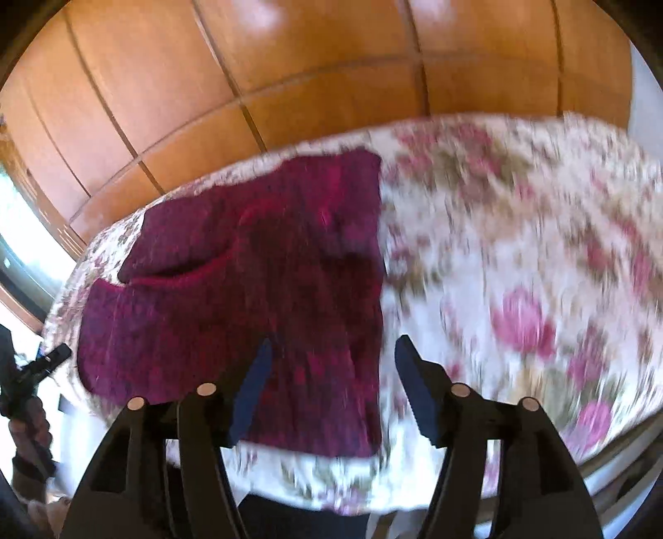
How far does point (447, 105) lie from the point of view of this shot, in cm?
Along the camera's viewing axis, point (447, 105) is 44.5 centimeters out.
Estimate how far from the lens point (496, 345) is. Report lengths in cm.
Point (496, 345) has a depth from the camera of 16.6 centimeters.
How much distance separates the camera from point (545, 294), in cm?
Relative to the camera, point (545, 294) sits at a depth of 17.8 centimeters.
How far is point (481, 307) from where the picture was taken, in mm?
The camera sees point (481, 307) at a depth of 189 millimeters.
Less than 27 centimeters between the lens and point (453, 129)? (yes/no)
No
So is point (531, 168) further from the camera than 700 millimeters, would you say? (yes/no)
No
